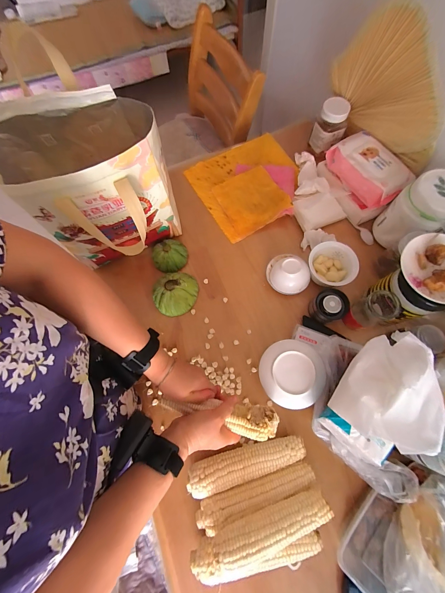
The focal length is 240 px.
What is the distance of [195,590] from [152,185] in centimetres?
70.9

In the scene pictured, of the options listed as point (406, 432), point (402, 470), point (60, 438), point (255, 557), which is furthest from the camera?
point (402, 470)

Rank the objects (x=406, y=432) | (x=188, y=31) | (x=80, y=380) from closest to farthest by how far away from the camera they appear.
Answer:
(x=80, y=380) → (x=406, y=432) → (x=188, y=31)

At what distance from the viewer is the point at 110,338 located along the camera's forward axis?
1.086ft

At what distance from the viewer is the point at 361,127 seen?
58.0cm

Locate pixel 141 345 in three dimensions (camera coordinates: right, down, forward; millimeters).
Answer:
(-120, 72, 347)

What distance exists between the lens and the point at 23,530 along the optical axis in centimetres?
17.2

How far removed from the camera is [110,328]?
1.063 feet

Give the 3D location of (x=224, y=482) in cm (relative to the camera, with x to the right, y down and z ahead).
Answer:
(0.3, 31.7, 40.3)

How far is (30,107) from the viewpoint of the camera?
403mm

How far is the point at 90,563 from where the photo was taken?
9.51 inches

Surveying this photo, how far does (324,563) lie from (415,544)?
0.154m

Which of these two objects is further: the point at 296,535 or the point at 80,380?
the point at 296,535

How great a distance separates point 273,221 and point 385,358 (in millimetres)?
389

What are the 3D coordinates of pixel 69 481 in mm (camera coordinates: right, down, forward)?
(-137, 166, 212)

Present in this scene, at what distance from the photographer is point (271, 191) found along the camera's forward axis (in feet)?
2.012

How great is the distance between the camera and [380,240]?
0.564 m

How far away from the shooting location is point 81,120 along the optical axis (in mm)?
441

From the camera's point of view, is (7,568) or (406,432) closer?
(7,568)

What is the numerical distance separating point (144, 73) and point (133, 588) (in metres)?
2.610

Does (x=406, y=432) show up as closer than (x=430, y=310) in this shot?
Yes

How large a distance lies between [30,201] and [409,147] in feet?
2.454

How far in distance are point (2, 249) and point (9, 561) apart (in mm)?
235
